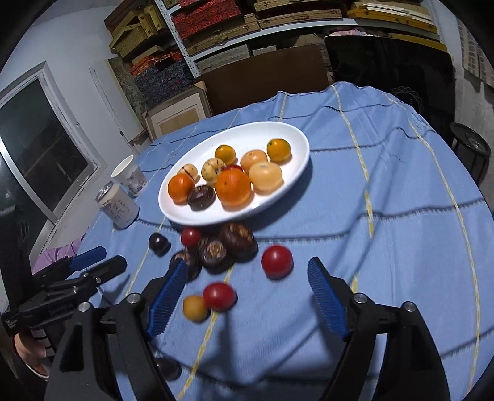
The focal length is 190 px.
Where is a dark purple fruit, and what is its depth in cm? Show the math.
Location: (237, 238)
Opposite edges: (229, 222), (247, 258)
Span in pixels = √((247 - 229)² + (258 - 222)²) = 40 px
Physical span ≈ 4.2 cm
Depth = focal length × physical span / span in pixels = 190 × 4.2 / 40 = 19.9 cm
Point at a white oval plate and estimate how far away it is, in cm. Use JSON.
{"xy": [244, 138], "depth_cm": 36.8}
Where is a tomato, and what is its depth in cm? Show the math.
Location: (277, 261)
Opposite edges: (262, 266), (292, 256)
Span in pixels = √((292 - 262)² + (266 - 256)²) = 32 px
Physical span ≈ 3.0 cm
Depth = focal length × physical span / span in pixels = 190 × 3.0 / 32 = 17.8 cm
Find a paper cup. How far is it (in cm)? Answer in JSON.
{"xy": [127, 173], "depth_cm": 36.3}
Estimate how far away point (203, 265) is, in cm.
20.1
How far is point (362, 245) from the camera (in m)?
0.151
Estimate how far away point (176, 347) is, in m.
0.156
